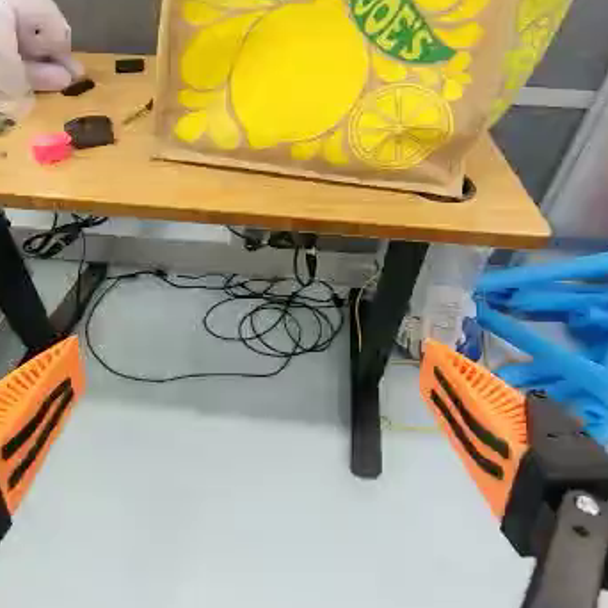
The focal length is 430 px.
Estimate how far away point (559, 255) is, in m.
1.260
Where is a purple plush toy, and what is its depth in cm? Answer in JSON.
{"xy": [11, 45], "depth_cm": 70.5}
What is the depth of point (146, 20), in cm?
103.1
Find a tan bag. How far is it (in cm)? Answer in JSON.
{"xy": [338, 24], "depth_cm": 51.9}
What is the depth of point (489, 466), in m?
0.129
